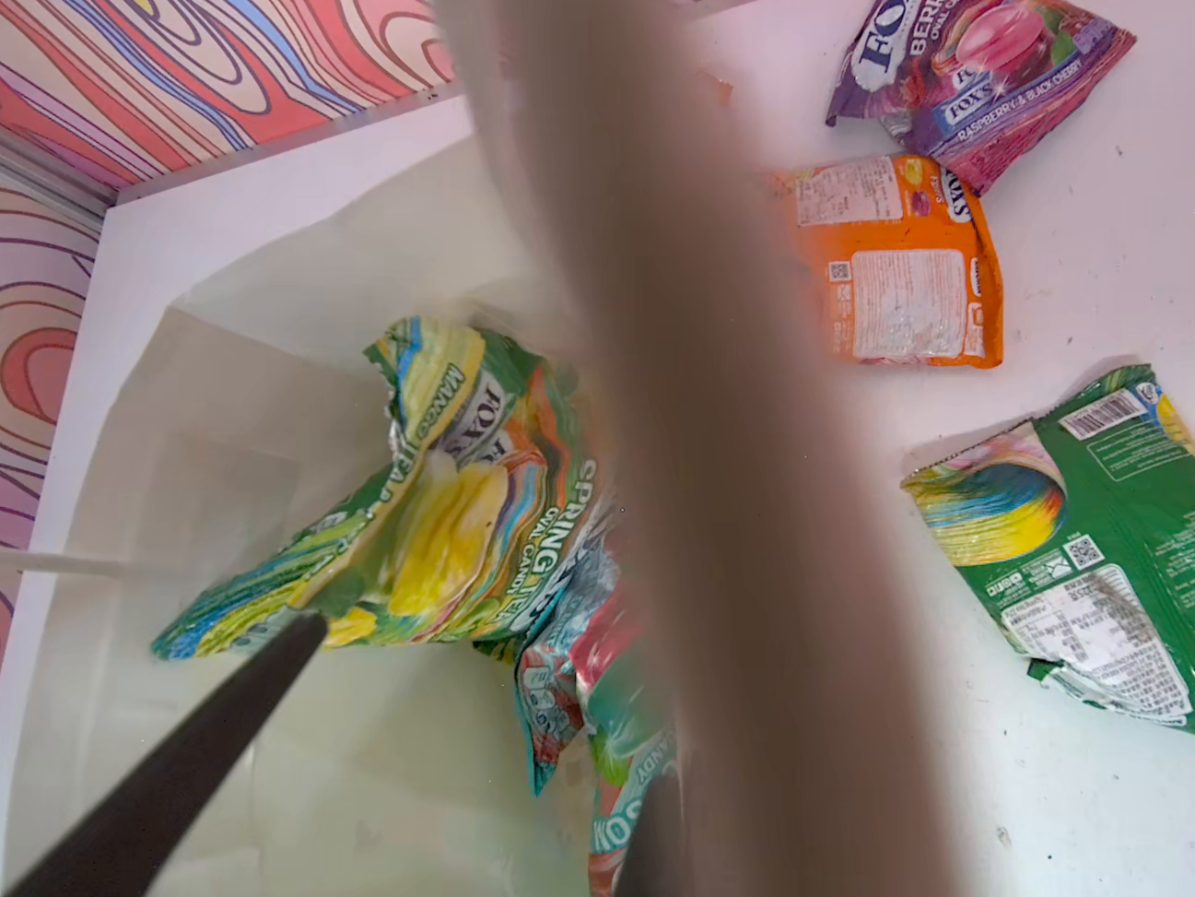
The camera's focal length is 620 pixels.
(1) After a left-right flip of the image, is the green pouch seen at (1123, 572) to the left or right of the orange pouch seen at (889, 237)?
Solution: left
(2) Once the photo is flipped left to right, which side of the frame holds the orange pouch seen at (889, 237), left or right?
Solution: left
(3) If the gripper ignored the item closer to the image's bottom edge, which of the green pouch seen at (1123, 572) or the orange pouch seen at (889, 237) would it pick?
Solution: the orange pouch
